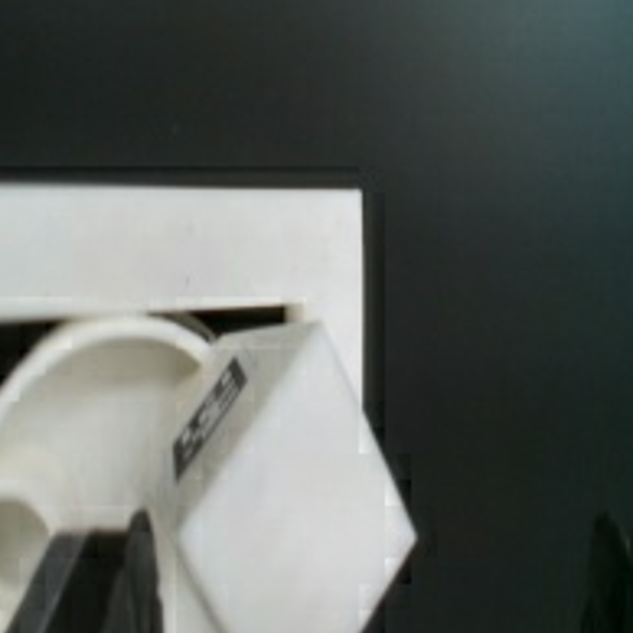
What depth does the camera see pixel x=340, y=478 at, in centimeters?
10.6
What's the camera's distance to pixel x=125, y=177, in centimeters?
17.5
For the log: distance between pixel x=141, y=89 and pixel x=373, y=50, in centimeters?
8.4
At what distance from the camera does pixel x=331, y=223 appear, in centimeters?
16.5
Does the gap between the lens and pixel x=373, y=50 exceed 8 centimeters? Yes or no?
Yes.
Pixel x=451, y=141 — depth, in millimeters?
208
